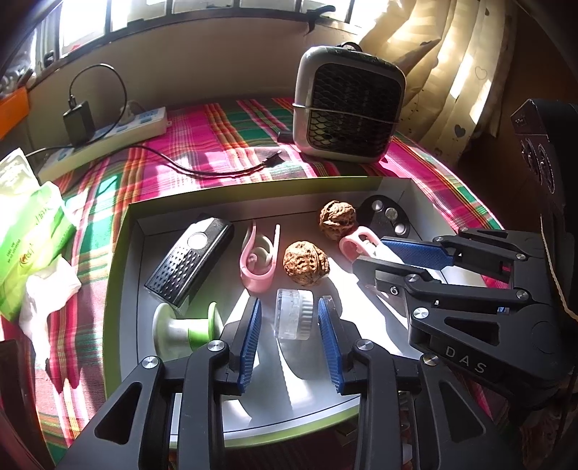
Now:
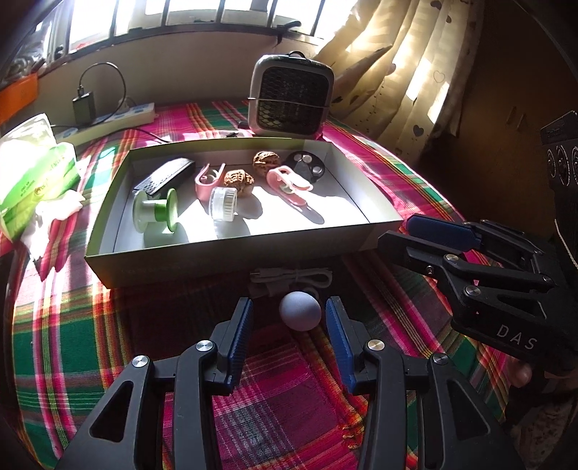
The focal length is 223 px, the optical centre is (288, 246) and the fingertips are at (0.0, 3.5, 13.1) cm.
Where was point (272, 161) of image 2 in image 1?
[347, 219]
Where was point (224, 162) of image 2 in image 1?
[277, 222]
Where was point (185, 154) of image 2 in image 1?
[216, 208]
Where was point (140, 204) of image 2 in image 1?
[166, 333]
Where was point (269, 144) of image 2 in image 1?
[336, 186]
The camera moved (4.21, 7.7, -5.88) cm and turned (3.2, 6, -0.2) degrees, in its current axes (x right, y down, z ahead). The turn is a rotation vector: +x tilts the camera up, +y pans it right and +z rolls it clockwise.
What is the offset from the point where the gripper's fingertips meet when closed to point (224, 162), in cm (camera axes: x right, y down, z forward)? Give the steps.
Match in image 1: (277, 222)
Lens distortion: too large to triangulate
Estimated depth ≈ 22.9 cm
Right of the camera ≈ -7.2 cm
Down from the camera ≈ -9.3 cm
From the fingertips = (right, down, depth) - fingertips = (-7.2, -9.3, 22.9) - (0.0, 3.5, 13.1) = (-7.2, -12.8, 9.8) cm
Between the fingers? no
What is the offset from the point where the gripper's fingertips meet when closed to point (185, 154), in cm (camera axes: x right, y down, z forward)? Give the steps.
Match in image 1: (216, 208)
Lens distortion: too large to triangulate
Estimated depth ≈ 20.3 cm
Right of the camera ≈ -10.9 cm
Down from the camera ≈ -9.6 cm
From the fingertips = (right, down, depth) - fingertips = (-10.9, -9.6, 20.3) - (0.0, 3.5, 13.1) = (-10.9, -13.1, 7.2) cm
Between the fingers? no
